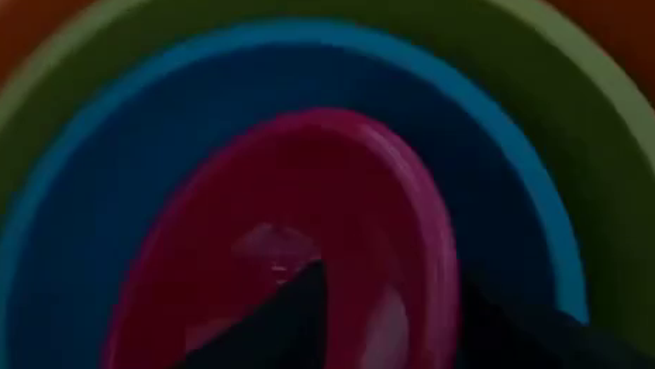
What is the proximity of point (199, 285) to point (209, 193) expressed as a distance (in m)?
0.03

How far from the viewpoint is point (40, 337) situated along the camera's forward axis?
0.12 metres

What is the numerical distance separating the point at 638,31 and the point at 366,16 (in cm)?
7.1

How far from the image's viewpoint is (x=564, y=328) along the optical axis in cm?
6.8

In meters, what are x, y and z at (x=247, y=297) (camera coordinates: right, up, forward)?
(-0.022, -0.032, 0.127)

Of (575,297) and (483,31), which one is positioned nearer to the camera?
(575,297)

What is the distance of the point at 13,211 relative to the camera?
12.9cm

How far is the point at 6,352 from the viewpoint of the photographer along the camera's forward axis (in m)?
0.12

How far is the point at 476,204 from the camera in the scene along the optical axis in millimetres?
117

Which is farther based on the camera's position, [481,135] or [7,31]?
[7,31]

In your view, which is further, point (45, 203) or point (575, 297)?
point (45, 203)

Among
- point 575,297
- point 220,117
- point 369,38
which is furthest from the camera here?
point 220,117

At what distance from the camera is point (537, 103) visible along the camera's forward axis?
12.4 centimetres

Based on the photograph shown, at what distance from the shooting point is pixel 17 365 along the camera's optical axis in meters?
0.12

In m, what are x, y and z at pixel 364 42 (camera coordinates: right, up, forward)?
(0.010, 0.036, 0.119)

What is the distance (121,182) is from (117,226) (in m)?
0.01

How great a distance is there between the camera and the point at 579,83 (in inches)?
4.43

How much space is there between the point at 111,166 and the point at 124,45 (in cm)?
3.7

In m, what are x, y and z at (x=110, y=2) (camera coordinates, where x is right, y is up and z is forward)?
(-0.064, 0.054, 0.138)

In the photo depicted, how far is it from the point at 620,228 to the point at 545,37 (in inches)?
2.05

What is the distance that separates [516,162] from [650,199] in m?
0.03

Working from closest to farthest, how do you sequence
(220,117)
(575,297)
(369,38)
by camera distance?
(575,297) → (369,38) → (220,117)

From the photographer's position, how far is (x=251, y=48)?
0.406ft
